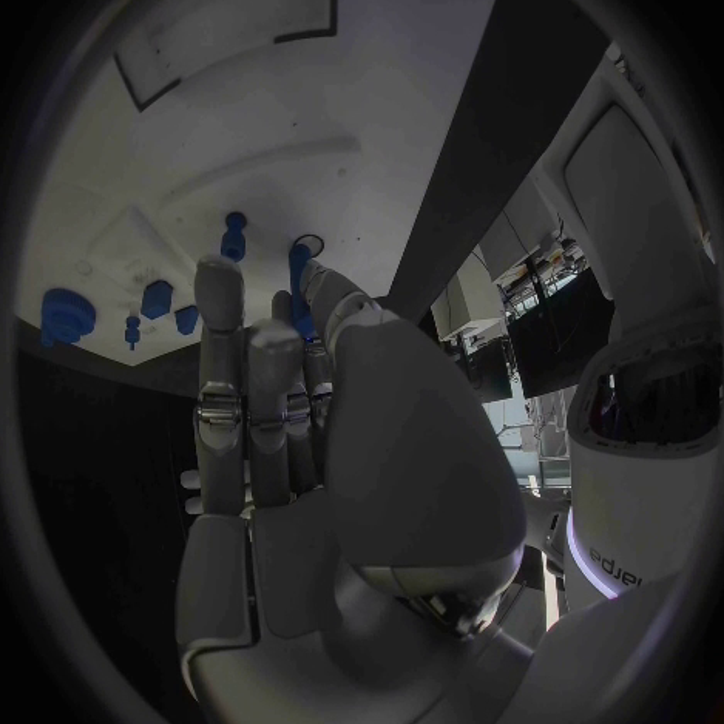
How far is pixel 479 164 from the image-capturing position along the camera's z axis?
103 mm

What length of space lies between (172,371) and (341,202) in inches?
13.88

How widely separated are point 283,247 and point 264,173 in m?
0.052

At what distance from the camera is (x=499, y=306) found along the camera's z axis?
1.440m

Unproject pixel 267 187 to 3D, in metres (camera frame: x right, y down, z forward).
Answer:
(-0.047, -0.071, 0.085)

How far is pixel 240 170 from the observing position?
0.234ft

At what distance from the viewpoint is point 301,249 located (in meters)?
0.125

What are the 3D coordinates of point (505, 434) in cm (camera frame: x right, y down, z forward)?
(240.9, 96.9, 293.2)

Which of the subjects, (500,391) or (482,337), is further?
(482,337)

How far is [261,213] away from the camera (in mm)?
97

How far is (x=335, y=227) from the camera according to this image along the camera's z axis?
0.127m

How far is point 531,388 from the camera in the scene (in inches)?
36.71

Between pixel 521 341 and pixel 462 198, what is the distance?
1.214m

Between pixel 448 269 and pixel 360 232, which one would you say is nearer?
pixel 360 232

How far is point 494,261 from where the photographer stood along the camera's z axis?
869mm

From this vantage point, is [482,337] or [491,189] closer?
[491,189]

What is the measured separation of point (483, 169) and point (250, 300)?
0.207m
